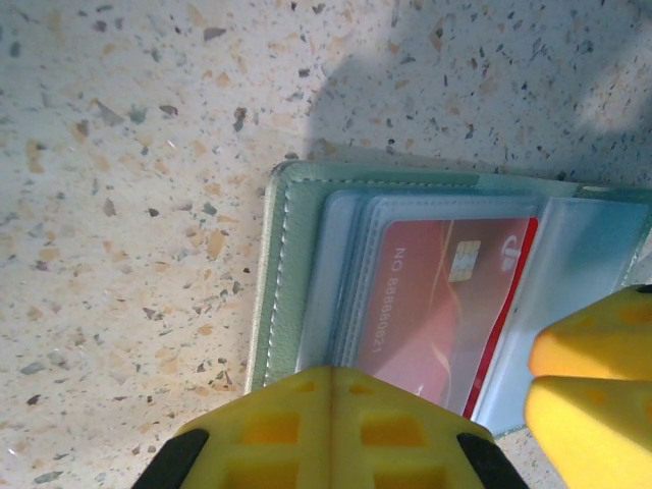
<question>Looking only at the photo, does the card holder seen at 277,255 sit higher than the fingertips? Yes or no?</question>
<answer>yes</answer>
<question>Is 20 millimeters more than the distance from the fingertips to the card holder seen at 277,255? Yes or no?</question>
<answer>no</answer>
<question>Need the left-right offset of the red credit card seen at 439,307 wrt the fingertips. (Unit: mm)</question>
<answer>right 27</answer>
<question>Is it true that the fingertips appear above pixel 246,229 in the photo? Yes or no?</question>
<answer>no</answer>
